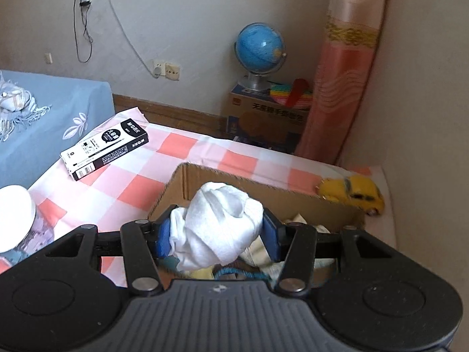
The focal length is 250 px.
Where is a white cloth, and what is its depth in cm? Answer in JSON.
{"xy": [221, 221], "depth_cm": 12.0}
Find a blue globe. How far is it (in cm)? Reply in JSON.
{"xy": [258, 44], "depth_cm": 90.3}
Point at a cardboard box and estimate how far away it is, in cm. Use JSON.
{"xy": [258, 121], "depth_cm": 105.0}
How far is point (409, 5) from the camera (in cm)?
36.0
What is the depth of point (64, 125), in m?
0.719
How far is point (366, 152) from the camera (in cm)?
56.2
